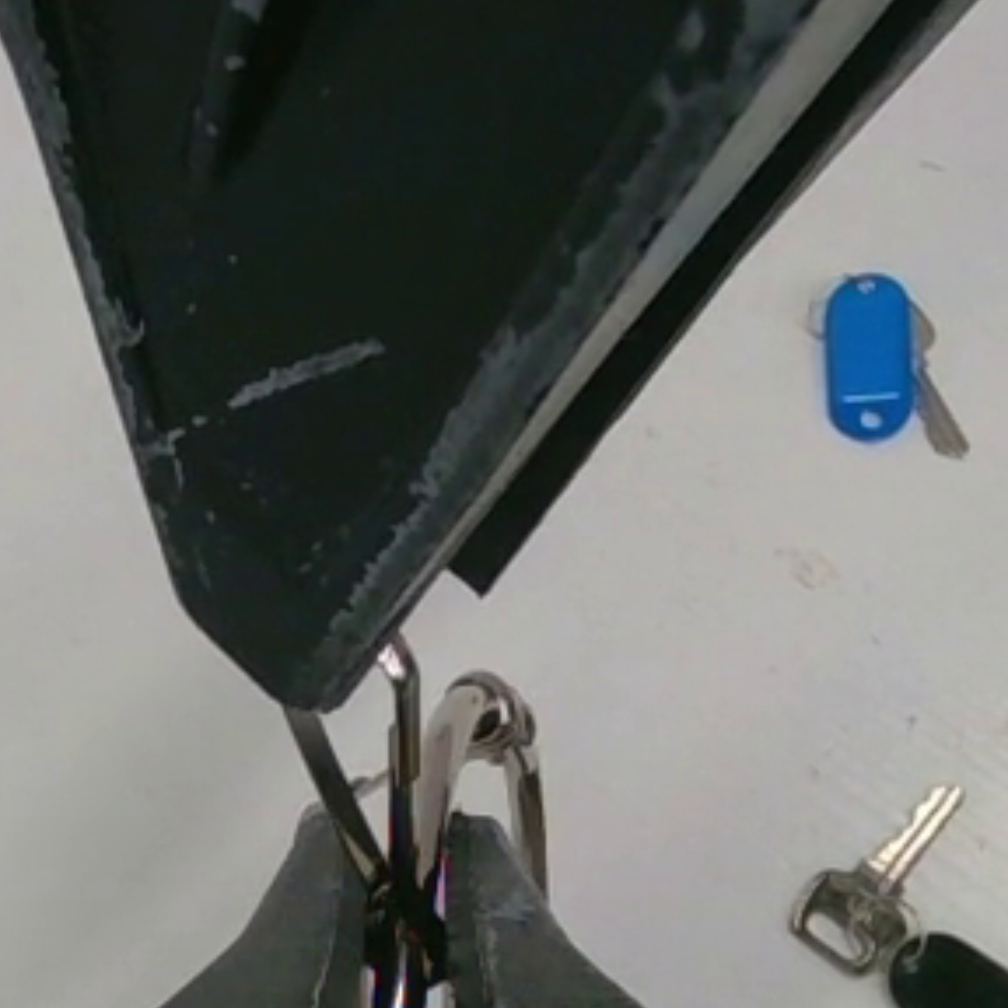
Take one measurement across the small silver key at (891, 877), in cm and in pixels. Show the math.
True size ≈ 4.8 cm
Edge pixels: (817, 952), (958, 811)
Apparent size = √((958 − 817)² + (952 − 811)²) = 199 px
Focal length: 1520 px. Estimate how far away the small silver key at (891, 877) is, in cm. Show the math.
Distance = focal length × true size ÷ apparent size = 1520 × 4.8 ÷ 199 = 36.7 cm
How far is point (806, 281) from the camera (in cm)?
42.6
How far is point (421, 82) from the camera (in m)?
0.075
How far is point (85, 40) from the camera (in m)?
0.085
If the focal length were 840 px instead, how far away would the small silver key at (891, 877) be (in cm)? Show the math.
Distance = focal length × true size ÷ apparent size = 840 × 4.8 ÷ 199 = 20.3 cm
